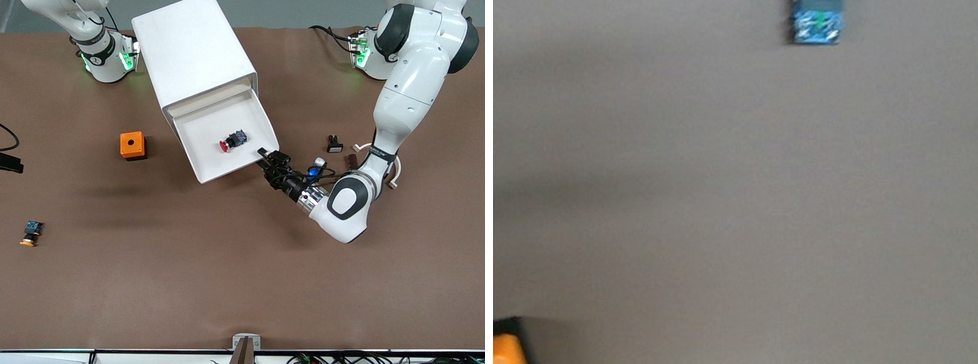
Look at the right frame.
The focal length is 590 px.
> How far is the spot at pixel x=624, y=260 from where the picture was taken, in meters? A rough figure will do. Format: JSON
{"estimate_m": 0.52}
> Give me the range from the camera to the spot at pixel x=941, y=138. Give it in meters. A rough figure will do. Format: JSON
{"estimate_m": 0.53}
> Please give distance of the spot at pixel x=612, y=288 from the spot at pixel x=524, y=260. Give it in meters. A rough figure will do. Format: JSON
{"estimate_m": 0.08}
> What is the distance between the camera and the spot at pixel x=612, y=288, in meters? A rough figure will do. Format: JSON
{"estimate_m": 0.53}
> Where along the depth axis is the spot at pixel x=659, y=127, counting from the camera, in meters? A rough figure will do. Format: JSON
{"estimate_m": 0.49}
